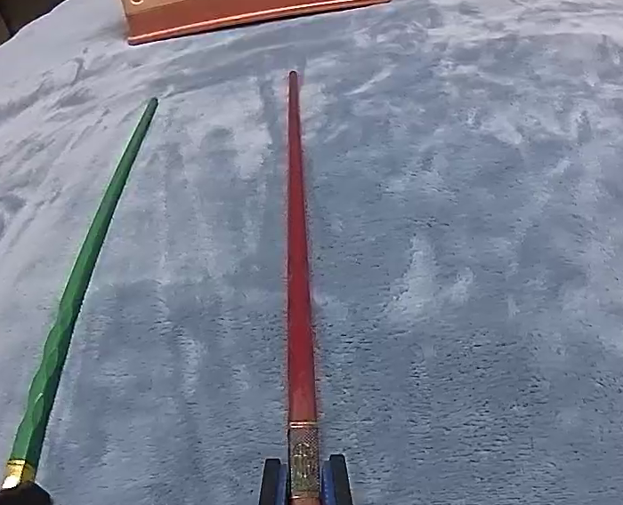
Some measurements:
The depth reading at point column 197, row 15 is 35.0 cm.
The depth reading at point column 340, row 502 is 10.0 cm.
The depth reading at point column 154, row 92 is 29.2 cm.
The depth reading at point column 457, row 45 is 27.7 cm.
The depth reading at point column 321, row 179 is 21.1 cm.
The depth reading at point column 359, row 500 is 12.2 cm.
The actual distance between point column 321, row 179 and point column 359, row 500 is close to 12.4 cm.
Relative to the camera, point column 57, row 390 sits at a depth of 16.0 cm.
